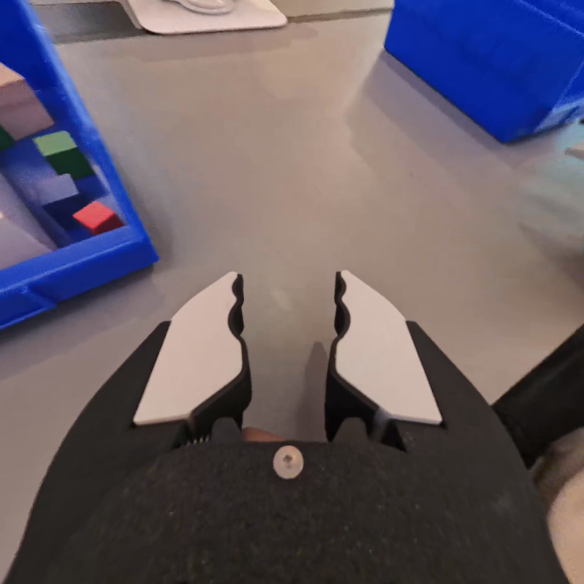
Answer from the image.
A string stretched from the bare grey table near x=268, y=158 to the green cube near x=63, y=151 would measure 17.4 centimetres.
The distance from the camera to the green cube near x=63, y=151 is 19.6 centimetres.
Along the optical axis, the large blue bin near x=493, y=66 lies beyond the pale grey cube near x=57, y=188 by 11.4 centimetres.
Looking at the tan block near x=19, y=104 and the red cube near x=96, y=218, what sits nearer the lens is the red cube.
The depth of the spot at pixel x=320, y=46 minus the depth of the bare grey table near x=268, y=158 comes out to 12.4 centimetres.
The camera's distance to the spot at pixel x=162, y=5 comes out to 37.7 centimetres.
